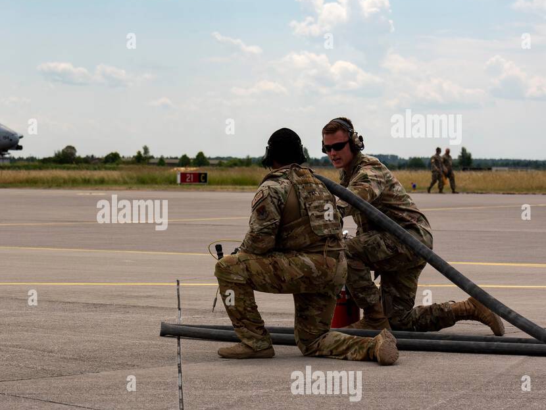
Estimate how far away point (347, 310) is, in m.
9.758
